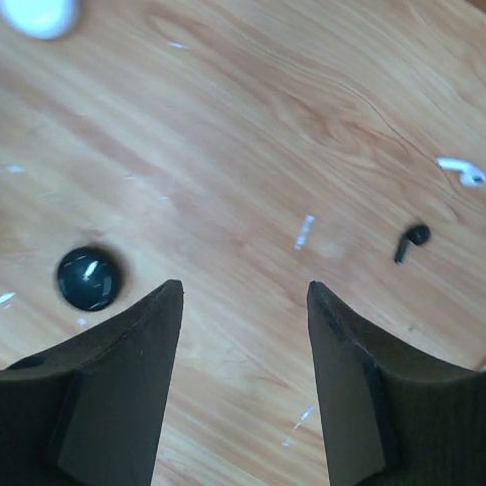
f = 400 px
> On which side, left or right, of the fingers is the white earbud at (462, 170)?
Right.
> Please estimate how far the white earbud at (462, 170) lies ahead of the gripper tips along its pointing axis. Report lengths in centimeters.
12.9 cm.
